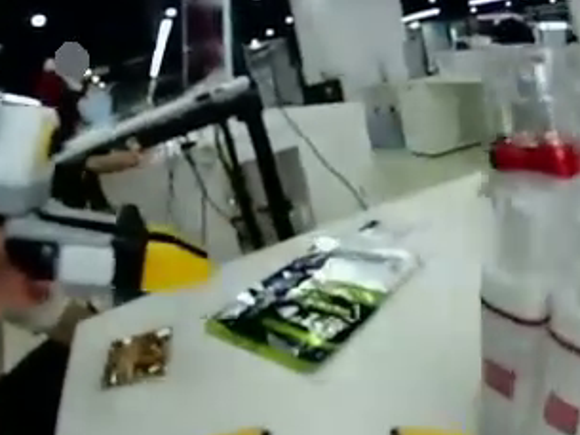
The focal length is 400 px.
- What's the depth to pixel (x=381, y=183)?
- It's roughly 295.3 cm from the lens.
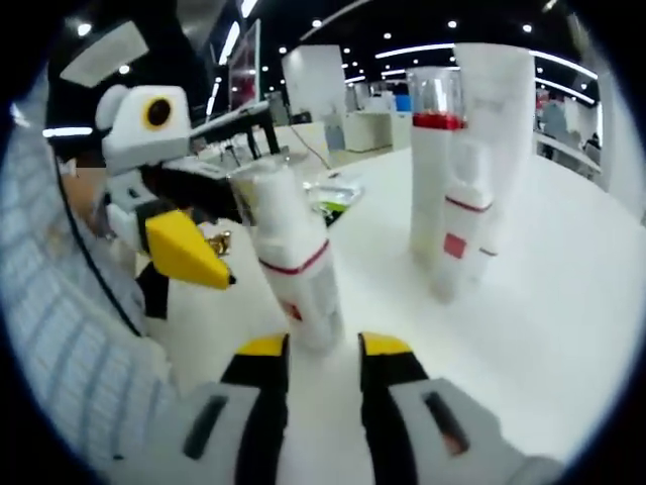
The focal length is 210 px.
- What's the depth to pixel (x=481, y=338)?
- It's roughly 11.2 cm from the lens.
